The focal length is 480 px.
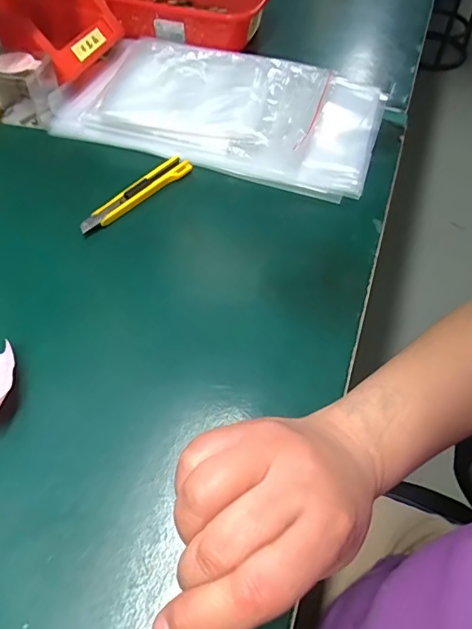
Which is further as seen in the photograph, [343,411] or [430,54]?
[430,54]

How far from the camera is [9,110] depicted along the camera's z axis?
0.525 meters

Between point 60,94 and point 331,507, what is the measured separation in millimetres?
526

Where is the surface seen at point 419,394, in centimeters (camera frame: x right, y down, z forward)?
(10.3, 4.5, 26.6)

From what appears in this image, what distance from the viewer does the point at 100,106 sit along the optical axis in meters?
0.493

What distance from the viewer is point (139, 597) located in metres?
0.262

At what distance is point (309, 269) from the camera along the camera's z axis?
405mm

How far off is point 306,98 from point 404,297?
3.632 ft

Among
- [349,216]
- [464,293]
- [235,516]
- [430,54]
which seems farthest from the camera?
[430,54]

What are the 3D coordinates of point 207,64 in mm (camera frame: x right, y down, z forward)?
(-32, -279, 530)

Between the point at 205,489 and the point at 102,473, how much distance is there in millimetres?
150

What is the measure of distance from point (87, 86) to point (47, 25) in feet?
0.419

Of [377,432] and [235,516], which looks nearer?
[235,516]

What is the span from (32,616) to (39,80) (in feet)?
1.572

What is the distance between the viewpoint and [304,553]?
0.165 metres

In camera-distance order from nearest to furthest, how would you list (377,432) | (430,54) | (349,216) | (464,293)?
(377,432)
(349,216)
(464,293)
(430,54)

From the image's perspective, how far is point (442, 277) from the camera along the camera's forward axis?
1448mm

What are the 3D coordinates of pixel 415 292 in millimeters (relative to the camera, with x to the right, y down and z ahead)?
(565, -69, 1499)

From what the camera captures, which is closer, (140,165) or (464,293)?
(140,165)

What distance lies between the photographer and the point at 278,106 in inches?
18.85

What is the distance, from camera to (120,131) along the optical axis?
1.589 feet

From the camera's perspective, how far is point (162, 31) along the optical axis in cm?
60.3

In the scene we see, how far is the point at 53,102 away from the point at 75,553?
46.0 cm
